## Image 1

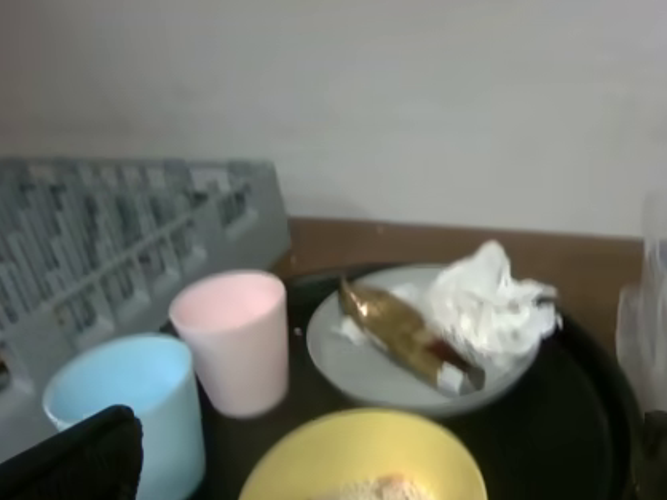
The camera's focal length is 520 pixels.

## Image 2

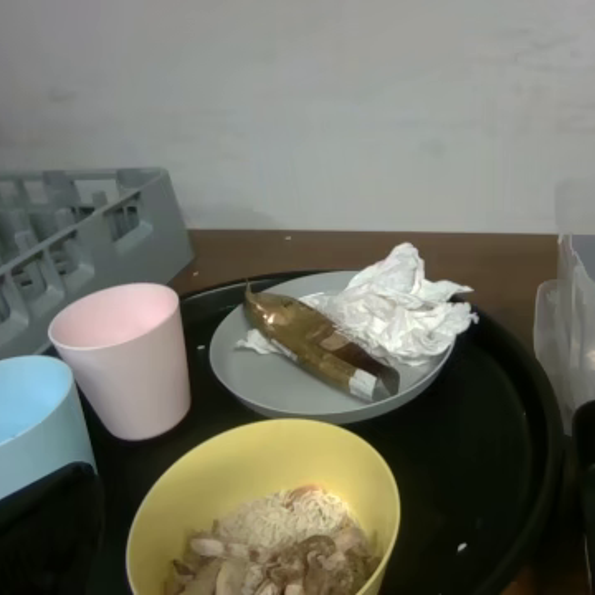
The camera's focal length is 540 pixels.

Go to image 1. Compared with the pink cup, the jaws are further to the right in the image.
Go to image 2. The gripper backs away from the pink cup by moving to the right.
